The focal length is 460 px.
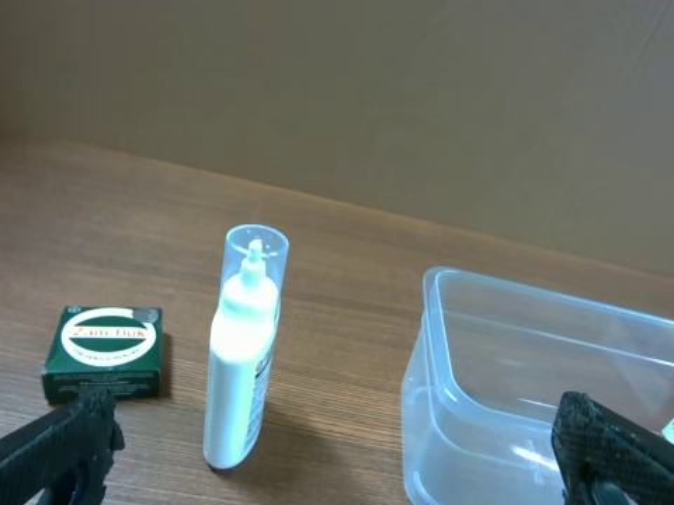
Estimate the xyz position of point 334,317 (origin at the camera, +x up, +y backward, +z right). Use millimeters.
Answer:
(-57, -397, -2)

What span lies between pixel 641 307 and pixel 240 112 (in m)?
0.54

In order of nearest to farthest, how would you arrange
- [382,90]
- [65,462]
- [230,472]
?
1. [65,462]
2. [230,472]
3. [382,90]

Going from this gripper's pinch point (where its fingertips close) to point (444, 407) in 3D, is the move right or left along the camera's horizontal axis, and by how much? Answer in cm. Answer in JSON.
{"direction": "right", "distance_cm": 5.1}

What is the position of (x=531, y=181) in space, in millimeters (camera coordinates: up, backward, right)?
(91, -582, 249)

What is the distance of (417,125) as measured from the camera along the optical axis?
55.6 cm

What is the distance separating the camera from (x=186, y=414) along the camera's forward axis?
0.928 feet

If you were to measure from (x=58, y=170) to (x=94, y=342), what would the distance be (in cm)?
33.4

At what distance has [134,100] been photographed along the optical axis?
56.7cm

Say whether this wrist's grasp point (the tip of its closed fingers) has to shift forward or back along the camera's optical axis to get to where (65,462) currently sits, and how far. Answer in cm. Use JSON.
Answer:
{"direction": "back", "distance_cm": 1.7}

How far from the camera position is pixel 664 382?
0.33 metres

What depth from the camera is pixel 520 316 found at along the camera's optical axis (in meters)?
0.31

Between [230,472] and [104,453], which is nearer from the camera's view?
[104,453]

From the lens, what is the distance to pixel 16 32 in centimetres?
53.7

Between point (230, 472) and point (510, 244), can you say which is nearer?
point (230, 472)

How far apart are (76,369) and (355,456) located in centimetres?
17.5

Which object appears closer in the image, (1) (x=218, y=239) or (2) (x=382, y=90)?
(1) (x=218, y=239)

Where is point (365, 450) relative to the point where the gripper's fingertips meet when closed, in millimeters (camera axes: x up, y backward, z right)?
(-92, -192, 19)

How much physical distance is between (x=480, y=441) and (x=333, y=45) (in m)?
0.45

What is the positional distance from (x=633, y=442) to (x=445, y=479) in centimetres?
18.6

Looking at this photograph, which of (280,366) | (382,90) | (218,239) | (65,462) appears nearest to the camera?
(65,462)

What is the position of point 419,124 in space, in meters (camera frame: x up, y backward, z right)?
(0.157, -0.556, 0.100)

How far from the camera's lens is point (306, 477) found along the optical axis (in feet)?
0.86

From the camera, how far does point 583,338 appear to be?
319 mm

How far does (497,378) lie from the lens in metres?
0.35

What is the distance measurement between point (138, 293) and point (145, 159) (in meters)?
0.29

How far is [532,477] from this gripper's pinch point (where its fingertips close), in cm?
17.3
